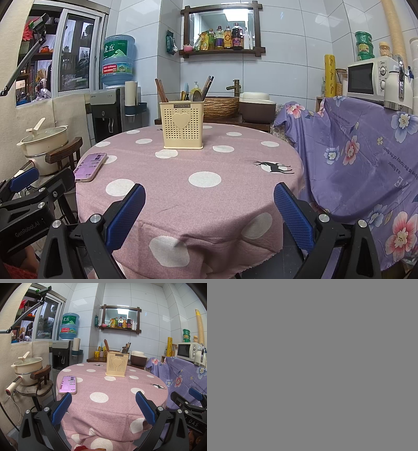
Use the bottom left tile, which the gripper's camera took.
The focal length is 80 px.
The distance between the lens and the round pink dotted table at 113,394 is 12 inches.
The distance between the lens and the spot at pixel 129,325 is 45 inches.
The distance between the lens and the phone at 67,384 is 13 inches.
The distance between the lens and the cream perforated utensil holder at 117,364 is 20 inches.
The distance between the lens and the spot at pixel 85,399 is 10 inches.
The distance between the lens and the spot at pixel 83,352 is 43 inches.
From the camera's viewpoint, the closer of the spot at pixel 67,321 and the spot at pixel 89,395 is the spot at pixel 89,395.
